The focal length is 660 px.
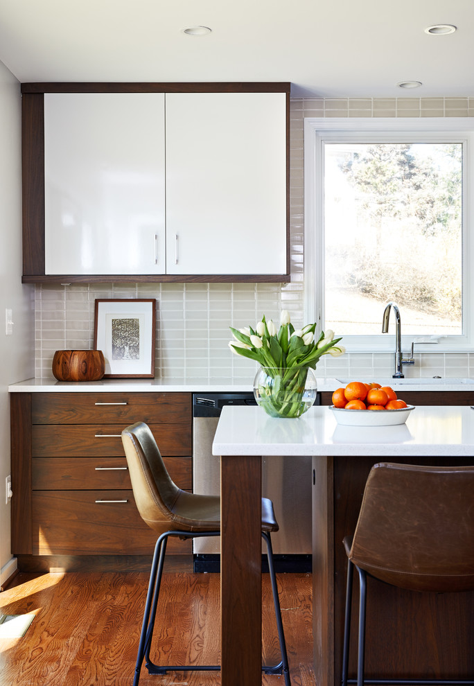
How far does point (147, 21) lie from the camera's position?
2.79 m

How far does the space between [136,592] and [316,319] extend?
179 centimetres

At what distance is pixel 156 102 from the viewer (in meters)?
3.54

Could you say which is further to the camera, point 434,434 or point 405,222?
point 405,222

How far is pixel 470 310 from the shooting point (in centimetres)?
395

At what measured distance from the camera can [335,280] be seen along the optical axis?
155 inches

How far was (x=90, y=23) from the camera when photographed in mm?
2814

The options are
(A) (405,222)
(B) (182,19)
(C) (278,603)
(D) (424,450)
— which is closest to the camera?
(D) (424,450)

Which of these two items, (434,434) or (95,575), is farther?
(95,575)

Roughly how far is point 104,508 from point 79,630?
726 millimetres

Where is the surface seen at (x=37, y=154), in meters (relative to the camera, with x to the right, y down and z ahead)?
(-1.07, -1.01, 3.56)

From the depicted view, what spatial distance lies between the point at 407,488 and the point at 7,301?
7.98 feet

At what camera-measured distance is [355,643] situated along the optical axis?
6.71 feet

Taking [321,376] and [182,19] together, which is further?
[321,376]

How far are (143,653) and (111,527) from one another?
116cm

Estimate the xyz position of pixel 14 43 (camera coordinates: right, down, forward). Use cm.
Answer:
(-101, -136, 301)

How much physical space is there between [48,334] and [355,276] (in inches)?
72.0

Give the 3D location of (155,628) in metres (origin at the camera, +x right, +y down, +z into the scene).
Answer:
(-0.33, 1.15, 2.68)

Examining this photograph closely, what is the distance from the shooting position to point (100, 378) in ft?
11.9

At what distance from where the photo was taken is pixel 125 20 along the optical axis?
110 inches

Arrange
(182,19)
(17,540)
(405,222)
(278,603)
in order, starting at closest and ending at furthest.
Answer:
(278,603) → (182,19) → (17,540) → (405,222)

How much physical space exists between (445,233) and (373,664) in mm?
2644

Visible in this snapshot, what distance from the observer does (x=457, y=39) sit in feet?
9.87
